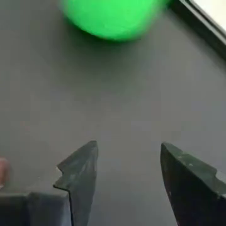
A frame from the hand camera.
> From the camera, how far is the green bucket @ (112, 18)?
21.5 cm
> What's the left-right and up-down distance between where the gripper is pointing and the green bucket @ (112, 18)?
1.1 cm to the left, 7.5 cm up
